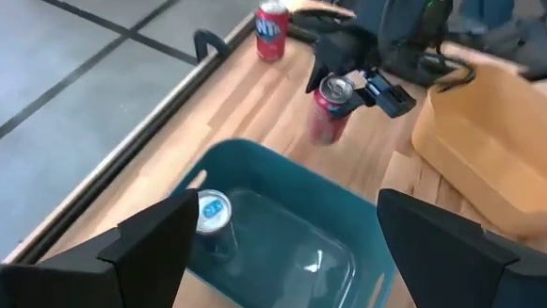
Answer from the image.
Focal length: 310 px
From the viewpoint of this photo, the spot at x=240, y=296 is 42.8 centimeters away.
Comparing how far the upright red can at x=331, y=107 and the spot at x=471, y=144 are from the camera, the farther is the spot at x=471, y=144.
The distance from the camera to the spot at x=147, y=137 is 56.2 centimeters.
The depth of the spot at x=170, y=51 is 198.0 centimeters.
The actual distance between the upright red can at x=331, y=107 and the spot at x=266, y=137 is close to 17.3 centimeters.
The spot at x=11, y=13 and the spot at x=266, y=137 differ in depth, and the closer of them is the spot at x=266, y=137.
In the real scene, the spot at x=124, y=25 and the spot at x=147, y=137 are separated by 197.6 centimeters, point to point.
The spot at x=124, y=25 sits 212.2 centimeters from the camera.
